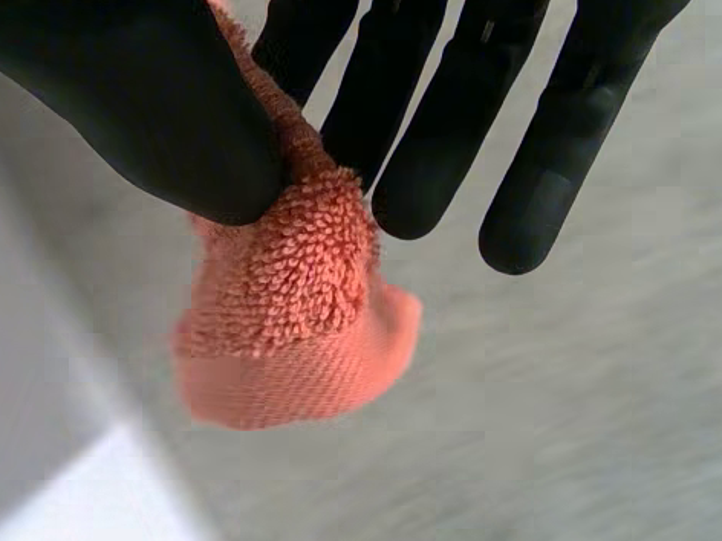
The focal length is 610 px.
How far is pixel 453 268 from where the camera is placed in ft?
1.98

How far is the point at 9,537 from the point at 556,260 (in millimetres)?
509

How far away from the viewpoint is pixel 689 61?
1.914 ft

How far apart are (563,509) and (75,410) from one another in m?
0.49

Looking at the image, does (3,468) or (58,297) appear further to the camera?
(58,297)

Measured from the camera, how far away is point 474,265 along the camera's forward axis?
0.60m

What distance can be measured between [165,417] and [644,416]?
1.600 feet

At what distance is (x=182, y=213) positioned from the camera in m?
0.59

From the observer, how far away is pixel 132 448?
0.59 meters

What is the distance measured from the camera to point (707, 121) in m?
0.59

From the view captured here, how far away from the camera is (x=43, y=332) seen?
0.54m

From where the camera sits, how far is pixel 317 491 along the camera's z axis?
62.6 cm

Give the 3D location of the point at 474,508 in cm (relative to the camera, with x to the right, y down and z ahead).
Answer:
(11.7, 24.5, 63.2)

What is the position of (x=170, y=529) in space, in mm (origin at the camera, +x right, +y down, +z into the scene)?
(-185, 252, 582)

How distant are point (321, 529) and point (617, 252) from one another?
411 mm

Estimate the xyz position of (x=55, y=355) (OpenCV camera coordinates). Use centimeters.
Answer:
(-27.9, 7.8, 53.9)

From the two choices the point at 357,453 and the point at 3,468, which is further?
the point at 357,453

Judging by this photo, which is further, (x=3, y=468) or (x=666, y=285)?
(x=666, y=285)

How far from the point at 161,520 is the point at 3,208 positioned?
0.34m

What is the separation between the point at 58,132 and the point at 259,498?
0.42 metres

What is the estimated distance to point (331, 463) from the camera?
2.044 feet
